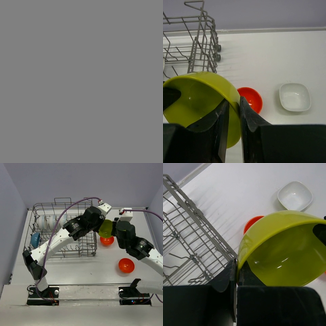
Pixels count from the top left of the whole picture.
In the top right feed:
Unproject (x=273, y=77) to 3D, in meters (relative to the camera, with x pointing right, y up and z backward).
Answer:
(0.114, 0.014, -0.539)

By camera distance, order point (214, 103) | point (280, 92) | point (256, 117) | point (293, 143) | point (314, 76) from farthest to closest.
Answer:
point (314, 76) > point (280, 92) > point (214, 103) > point (256, 117) > point (293, 143)

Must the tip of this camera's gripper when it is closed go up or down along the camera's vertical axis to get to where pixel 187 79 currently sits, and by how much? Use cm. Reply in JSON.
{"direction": "up", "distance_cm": 2.2}

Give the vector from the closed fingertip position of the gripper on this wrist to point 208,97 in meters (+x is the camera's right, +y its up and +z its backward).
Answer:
(-0.044, -0.005, -0.057)

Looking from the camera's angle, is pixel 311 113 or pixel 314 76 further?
pixel 314 76

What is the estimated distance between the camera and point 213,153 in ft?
0.198

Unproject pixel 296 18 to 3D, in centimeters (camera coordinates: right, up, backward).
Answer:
(23.8, 28.9, -62.2)

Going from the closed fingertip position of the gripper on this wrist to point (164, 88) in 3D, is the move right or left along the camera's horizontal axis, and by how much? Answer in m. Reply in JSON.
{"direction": "left", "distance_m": 0.085}

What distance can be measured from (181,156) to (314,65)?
0.616 meters

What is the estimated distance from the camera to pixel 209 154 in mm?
61

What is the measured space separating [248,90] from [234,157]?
0.720 ft

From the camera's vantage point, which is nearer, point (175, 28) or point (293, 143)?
point (293, 143)

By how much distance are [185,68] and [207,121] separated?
1.737 ft

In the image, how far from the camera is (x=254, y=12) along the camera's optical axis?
59.3 cm

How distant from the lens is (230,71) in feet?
1.820

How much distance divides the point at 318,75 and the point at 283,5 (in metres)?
0.323

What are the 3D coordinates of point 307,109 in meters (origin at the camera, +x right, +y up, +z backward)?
(0.202, -0.089, -0.438)

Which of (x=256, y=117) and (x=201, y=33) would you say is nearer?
(x=256, y=117)

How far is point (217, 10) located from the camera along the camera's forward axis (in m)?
0.578

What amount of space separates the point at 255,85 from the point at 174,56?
1.239ft

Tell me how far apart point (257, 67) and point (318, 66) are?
0.248 meters

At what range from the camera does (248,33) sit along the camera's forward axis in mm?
646

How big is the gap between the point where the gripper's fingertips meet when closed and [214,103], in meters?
0.069

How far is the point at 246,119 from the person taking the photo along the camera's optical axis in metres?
0.085

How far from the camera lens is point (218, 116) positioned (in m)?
0.091

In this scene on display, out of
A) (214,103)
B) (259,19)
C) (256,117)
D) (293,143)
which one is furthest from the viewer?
(259,19)

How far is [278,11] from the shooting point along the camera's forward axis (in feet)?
1.938
